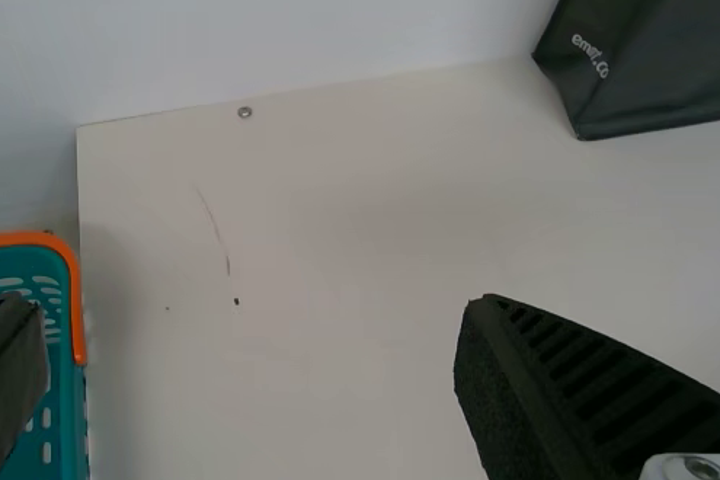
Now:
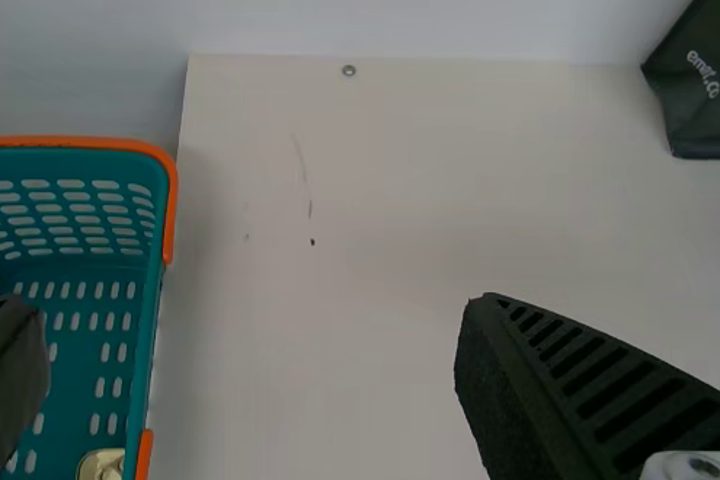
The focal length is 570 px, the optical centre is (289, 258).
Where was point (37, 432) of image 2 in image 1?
out of view
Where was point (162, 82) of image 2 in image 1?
[54, 157]
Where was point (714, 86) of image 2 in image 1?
[603, 66]
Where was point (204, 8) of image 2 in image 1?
[79, 77]
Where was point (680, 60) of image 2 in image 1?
[566, 44]
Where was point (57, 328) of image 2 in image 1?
out of view
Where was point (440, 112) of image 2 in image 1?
[344, 138]
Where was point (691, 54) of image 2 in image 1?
[576, 37]
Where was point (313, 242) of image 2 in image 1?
[237, 300]
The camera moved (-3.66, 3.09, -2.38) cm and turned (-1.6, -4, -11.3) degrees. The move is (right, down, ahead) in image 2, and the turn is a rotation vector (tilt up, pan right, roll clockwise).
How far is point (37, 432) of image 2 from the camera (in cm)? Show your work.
In image 1: out of view, so can't triangulate
Estimated depth ≈ 56.1 cm
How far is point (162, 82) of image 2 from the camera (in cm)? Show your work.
In image 1: (54, 157)
Lens distortion: small
Corrected for the turn = (54, 157) rotated by (1.6, 4, 11.3) degrees = (123, 104)
Parallax in x = 123 - 162 = -39 px
Pixels from centre = 123 - 289 = -166 px
Depth = (focal length × move right - pixels from centre × move ahead) / parallax = (570 × (-3.66) - (-166) × (-2.38)) / (-39) = (-2086.2 - 395.08) / (-39) = -2481.28 / (-39) = 63.6 cm
